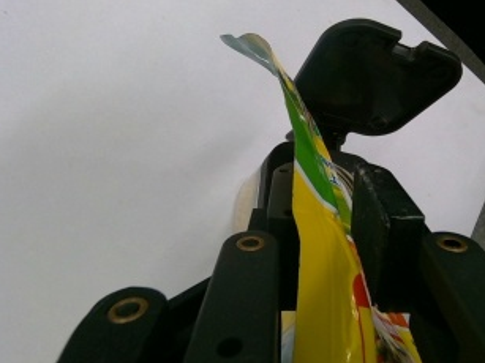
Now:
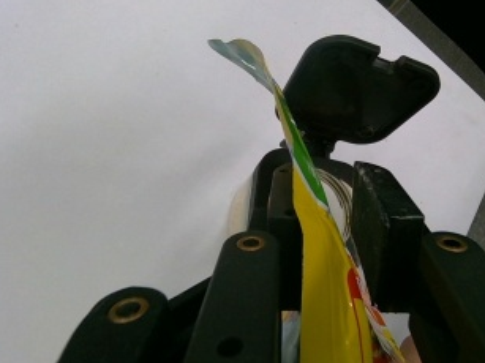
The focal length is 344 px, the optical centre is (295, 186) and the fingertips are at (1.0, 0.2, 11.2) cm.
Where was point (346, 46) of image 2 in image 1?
[366, 31]
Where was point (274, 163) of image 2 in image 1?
[285, 155]
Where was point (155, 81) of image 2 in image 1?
[155, 71]
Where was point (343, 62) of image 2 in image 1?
[360, 48]
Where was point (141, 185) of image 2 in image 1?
[142, 181]
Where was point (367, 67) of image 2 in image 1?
[386, 53]
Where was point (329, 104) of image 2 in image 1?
[341, 94]
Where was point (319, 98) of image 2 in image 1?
[332, 88]
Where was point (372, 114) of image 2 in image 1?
[385, 104]
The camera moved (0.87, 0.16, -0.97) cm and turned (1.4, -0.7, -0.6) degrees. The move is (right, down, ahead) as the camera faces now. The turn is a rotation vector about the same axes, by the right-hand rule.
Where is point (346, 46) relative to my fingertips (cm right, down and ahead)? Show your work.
Match in image 1: (366, 31)
Lens distortion: small
With the camera's turn undone = (366, 31) rotated by (-1.4, 0.7, 0.6) degrees = (371, 41)
Parallax in x = 371 - 346 = 25 px
Pixels from centre = 371 - 295 = 76 px
Depth = (focal length * move right - pixels from centre * move ahead) / parallax = (344 * 0.87 - 76 * (-0.97)) / 25 = (299.28 - (-73.72)) / 25 = 373 / 25 = 14.9 cm
Right of the camera = (x - centre x) * depth / focal length = (346 - 295) * 14.9 / 344 = 2.2 cm
Down from the camera = (y - centre y) * depth / focal length = (46 - 186) * 14.9 / 344 = -6.1 cm
Offset = (right, down, depth) - fingertips = (2.2, -6.1, 14.9) - (1.0, 0.2, 11.2) = (1.2, -6.3, 3.7) cm
Would the fingertips close on that exact spot? no
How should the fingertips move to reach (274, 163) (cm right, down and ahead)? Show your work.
Match in image 1: (285, 155)
Lens distortion: small, but there's too little parallax to triangulate reliably
Depth: about 20.7 cm
Right of the camera = (x - centre x) * depth / focal length = (274 - 295) * 20.7 / 344 = -1.3 cm
Down from the camera = (y - centre y) * depth / focal length = (163 - 186) * 20.7 / 344 = -1.4 cm
Offset = (right, down, depth) - fingertips = (-1.3, -1.4, 20.7) - (1.0, 0.2, 11.2) = (-2.3, -1.6, 9.5) cm
Would the fingertips close on that exact spot? no
